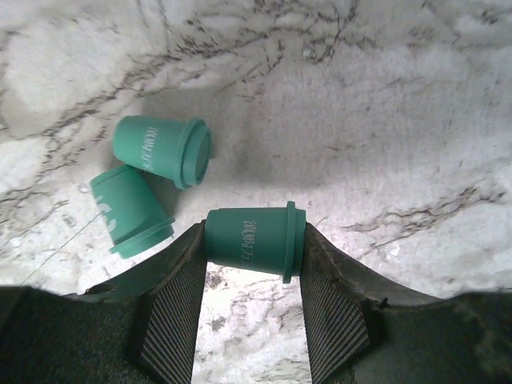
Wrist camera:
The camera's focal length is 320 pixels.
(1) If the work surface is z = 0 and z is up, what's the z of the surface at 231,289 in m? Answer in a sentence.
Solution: Measured up from the work surface, the surface at 231,289 is at 0.000 m.
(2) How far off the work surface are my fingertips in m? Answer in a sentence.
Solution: The fingertips are 0.040 m off the work surface.
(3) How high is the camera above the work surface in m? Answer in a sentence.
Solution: The camera is 0.180 m above the work surface.
